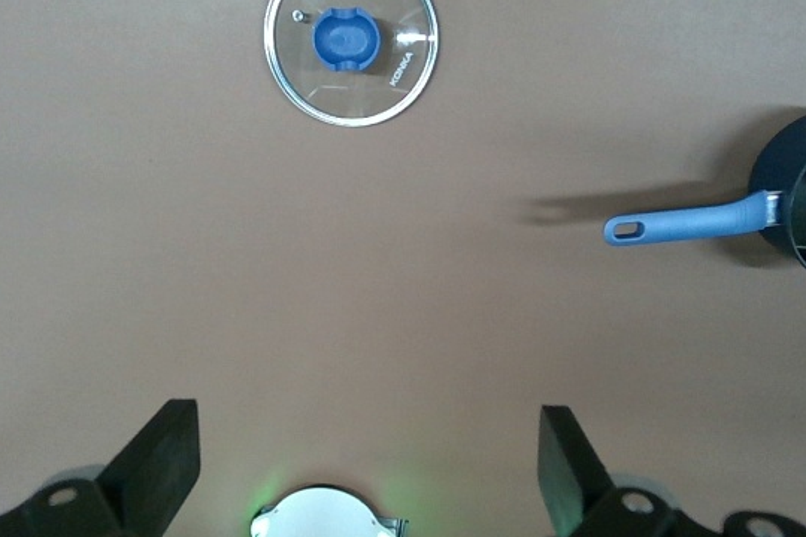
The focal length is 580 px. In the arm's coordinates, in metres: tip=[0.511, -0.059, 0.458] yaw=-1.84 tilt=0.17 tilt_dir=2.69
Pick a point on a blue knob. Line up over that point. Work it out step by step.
Blue knob: at (347, 41)
Spot straight below the gripper: (409, 168)
Offset right in the image ≈ -0.053 m
Offset up in the image ≈ 0.129 m
Image right, in the arm's axes = (cos(yaw), sin(yaw)) = (cos(-1.84), sin(-1.84)) = (-0.266, -0.964)
Image up, in the arm's axes = (-sin(yaw), cos(yaw)) = (0.964, -0.266)
Move = offset right × image right + offset up × image up = -0.053 × (-0.266, -0.964) + 0.129 × (0.964, -0.266) = (0.138, 0.017) m
Goal = tip + move = (0.511, -0.059) + (0.138, 0.017) = (0.649, -0.042) m
Distance to move = √(0.138² + 0.017²) = 0.139 m
Lined up before moving (within 0.02 m)? 0.139 ≥ 0.02, so no
